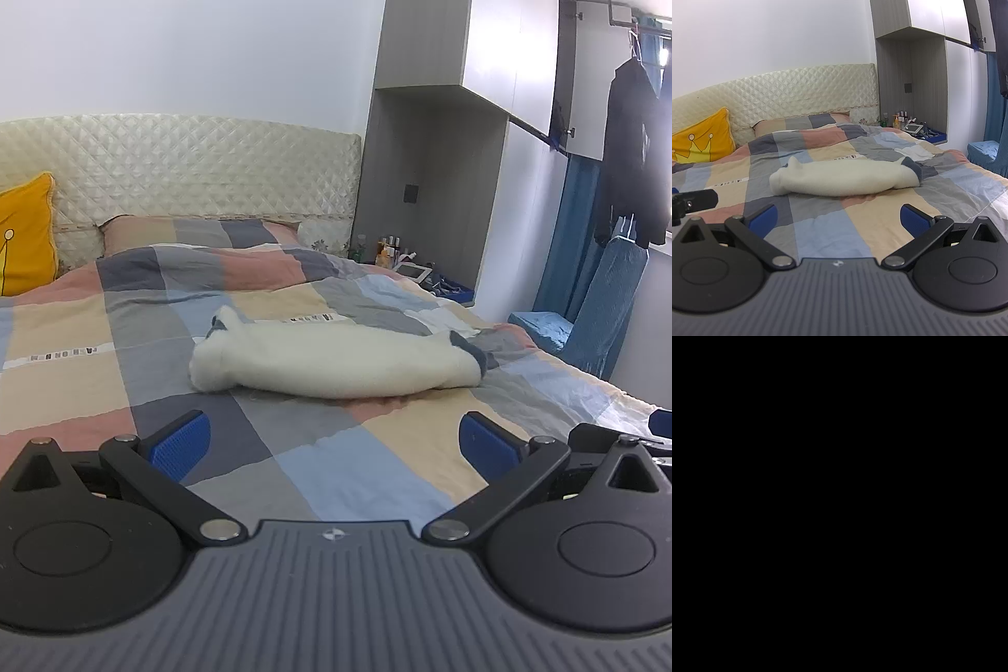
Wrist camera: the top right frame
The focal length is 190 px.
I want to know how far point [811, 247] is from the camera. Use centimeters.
approx. 43.2 cm

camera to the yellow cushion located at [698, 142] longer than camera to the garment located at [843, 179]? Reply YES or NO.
YES

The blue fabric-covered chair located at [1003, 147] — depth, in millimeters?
approx. 995 mm

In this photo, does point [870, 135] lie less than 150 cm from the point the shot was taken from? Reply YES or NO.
YES

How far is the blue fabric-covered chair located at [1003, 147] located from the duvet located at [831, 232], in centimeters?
approx. 134.7 cm

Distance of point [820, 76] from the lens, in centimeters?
approx. 133.9 cm

